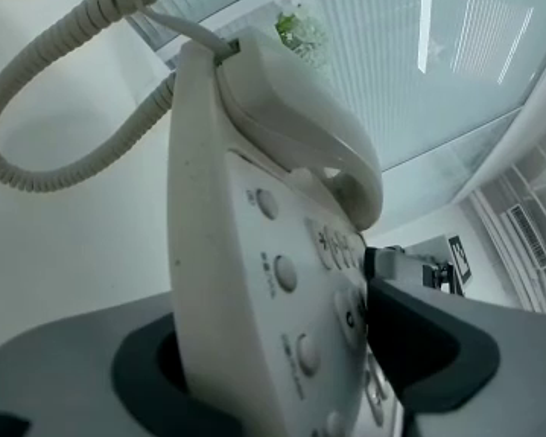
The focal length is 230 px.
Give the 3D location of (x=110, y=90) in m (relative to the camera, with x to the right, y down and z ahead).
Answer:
(-0.226, -0.159, 0.252)

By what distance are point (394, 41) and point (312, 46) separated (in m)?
0.497

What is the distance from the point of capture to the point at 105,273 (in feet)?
0.668

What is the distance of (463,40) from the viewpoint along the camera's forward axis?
1.532ft

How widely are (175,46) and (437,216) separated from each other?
3954mm

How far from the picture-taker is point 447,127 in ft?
3.125

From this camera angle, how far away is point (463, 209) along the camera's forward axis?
3.044 metres

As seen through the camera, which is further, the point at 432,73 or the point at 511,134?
the point at 511,134

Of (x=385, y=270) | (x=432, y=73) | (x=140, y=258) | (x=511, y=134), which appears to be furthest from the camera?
(x=511, y=134)

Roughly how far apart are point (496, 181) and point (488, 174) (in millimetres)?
793

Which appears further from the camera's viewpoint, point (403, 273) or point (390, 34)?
point (390, 34)

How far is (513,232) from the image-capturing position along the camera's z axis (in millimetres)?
2279

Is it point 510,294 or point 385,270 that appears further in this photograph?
point 510,294

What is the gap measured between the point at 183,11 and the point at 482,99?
4.470 ft

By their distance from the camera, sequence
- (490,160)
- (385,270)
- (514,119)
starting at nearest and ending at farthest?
(385,270), (514,119), (490,160)

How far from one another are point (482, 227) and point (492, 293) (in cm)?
112.4

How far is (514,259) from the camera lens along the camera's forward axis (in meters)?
2.285

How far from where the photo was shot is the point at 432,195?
7.235 feet

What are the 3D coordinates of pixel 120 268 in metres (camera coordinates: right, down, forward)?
(-0.154, 0.054, 0.221)

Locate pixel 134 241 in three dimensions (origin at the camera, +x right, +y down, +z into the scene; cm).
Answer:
(-15.4, 2.9, 24.7)

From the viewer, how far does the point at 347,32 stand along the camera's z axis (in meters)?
0.444

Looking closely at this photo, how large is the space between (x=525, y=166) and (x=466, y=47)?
3.137 metres

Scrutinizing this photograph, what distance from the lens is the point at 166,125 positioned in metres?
0.321
